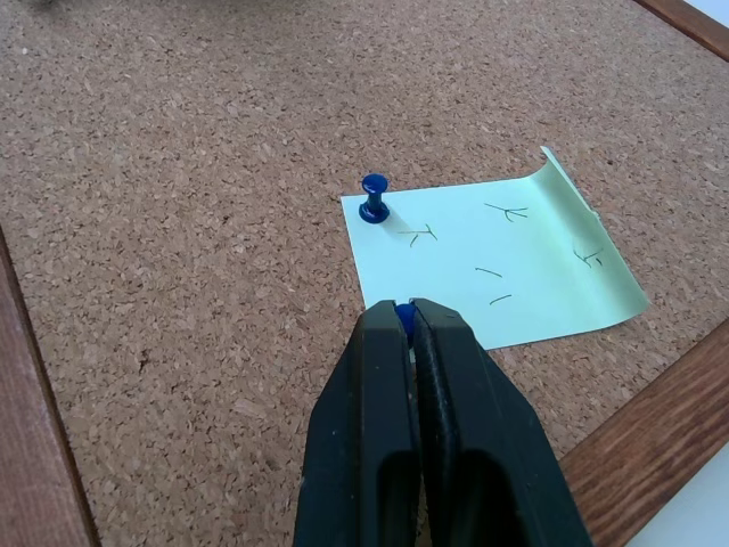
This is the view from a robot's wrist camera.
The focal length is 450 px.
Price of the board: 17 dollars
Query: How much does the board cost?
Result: 17 dollars
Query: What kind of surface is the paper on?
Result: The paper is on a speckled tan cork board.
Query: Looking at this photo, what's the depth of the note at (501, 263)? Roughly is fine.
Result: 12 cm
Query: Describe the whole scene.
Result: A pale green paper note with a few dark pen marks lies on a cork board with a brown wooden frame. A blue push pin stands at one corner of the note, and the note's far edge curls up. The dark gripper fingers reach in from the bottom, with something blue showing between their tips.
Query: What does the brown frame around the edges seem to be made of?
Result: The frame seems to be made of wood.
